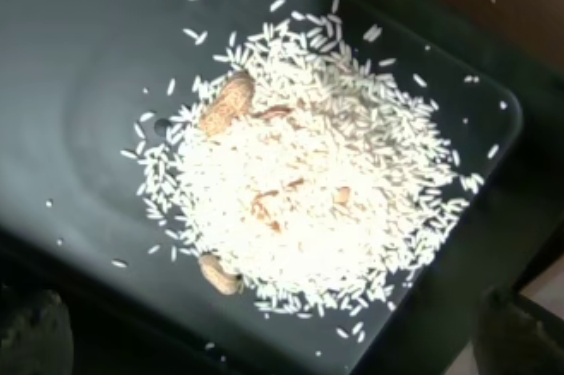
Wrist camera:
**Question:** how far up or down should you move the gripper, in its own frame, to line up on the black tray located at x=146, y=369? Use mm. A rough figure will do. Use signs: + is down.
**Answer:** 121

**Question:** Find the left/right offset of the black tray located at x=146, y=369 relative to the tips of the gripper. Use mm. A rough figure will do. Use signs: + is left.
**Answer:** 49

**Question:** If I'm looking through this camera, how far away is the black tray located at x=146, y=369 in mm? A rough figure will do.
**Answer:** 231

